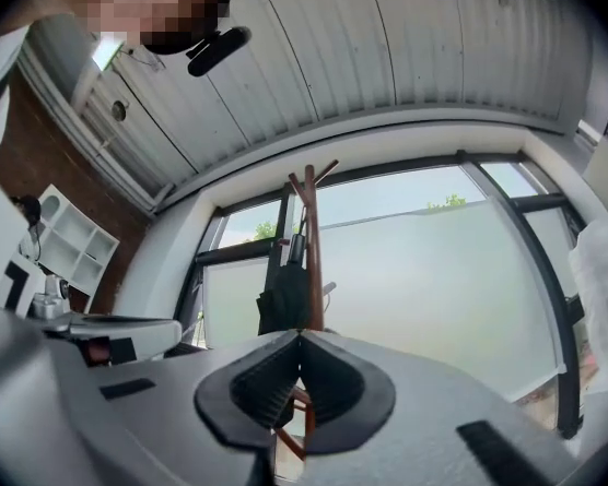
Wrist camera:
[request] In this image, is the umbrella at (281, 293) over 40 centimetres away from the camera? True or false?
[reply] False.
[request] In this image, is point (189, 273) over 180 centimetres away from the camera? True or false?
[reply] False.
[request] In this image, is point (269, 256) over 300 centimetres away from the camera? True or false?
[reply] False.
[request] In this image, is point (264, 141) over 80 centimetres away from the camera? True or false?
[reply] True.
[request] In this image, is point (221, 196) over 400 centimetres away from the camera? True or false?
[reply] False.
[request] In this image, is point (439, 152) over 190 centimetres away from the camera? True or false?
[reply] False.
